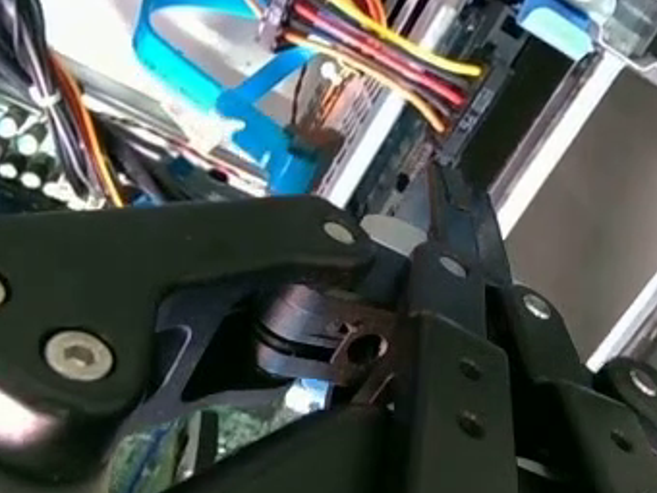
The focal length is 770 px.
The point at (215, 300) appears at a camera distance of 10cm.
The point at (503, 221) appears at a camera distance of 19cm.
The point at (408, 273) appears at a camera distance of 12cm.
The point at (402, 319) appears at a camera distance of 11cm.
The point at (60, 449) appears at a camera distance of 7cm.
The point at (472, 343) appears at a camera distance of 10cm.
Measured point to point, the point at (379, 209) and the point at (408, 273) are 7cm apart.
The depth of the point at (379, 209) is 19cm.
